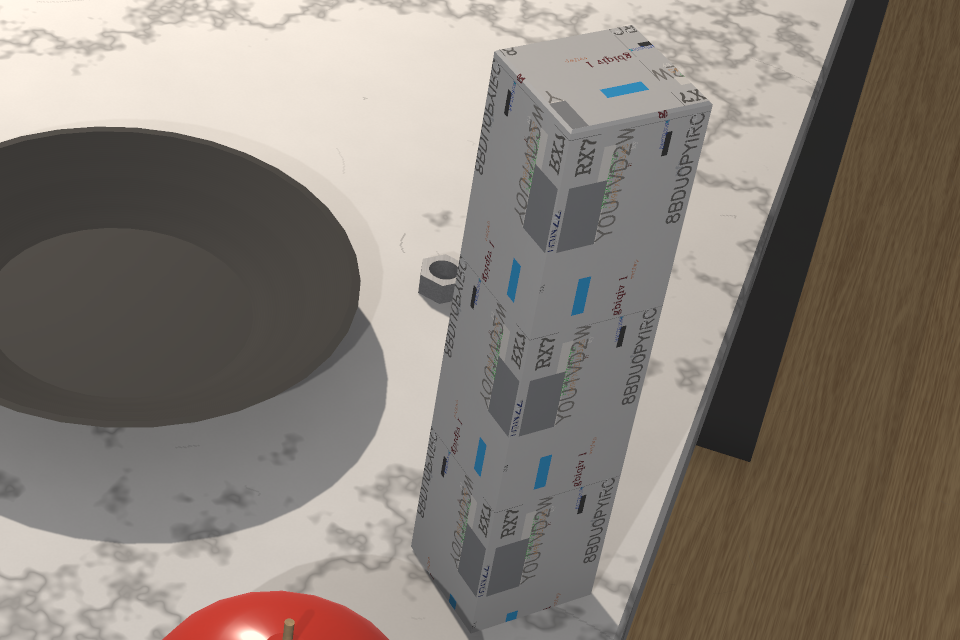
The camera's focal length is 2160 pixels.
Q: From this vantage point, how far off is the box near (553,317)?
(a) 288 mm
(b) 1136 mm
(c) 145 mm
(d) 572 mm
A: d
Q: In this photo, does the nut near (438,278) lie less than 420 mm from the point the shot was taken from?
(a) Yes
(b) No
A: b
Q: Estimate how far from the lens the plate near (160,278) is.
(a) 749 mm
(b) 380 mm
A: a
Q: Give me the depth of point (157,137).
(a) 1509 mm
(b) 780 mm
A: b
